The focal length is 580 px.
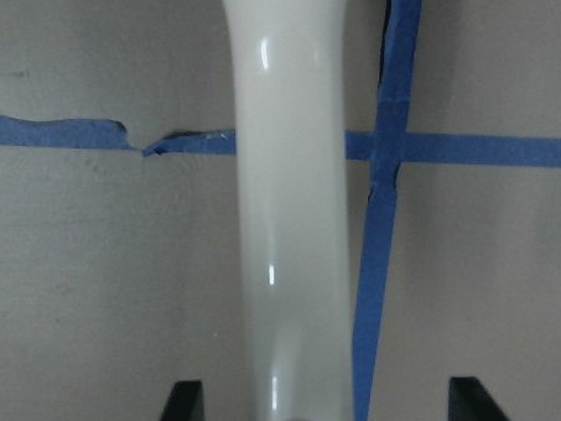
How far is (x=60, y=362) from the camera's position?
0.725 feet

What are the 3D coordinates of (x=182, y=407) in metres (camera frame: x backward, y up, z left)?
(-0.138, -0.047, 0.023)

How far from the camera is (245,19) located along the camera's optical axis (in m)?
0.11

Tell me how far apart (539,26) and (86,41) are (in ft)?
0.44

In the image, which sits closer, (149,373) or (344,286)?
(344,286)

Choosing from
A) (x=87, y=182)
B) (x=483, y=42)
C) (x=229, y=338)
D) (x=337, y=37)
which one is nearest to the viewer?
(x=337, y=37)

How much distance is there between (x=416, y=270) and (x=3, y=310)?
151 millimetres

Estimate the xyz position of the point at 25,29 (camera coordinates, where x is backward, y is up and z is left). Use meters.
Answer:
(-0.169, 0.054, 0.076)

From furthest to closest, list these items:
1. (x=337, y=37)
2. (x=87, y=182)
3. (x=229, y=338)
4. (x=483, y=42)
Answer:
(x=229, y=338), (x=87, y=182), (x=483, y=42), (x=337, y=37)

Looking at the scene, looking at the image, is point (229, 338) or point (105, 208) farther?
point (229, 338)

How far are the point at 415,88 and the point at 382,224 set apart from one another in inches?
1.84

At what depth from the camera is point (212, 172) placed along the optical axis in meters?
0.19

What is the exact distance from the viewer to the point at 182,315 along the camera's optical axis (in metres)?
0.21

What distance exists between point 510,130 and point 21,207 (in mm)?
162

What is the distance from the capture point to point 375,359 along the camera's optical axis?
0.715 feet

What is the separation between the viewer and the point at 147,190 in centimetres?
19.1

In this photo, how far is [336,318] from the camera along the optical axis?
117 mm

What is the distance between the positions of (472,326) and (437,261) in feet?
0.10

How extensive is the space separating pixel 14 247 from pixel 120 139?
57 mm

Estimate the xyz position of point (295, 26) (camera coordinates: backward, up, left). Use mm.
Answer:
(-108, 35, -3)

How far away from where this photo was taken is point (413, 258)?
19.9cm

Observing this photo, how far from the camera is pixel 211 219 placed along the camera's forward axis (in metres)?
0.20

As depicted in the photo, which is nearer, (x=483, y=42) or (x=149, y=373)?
(x=483, y=42)
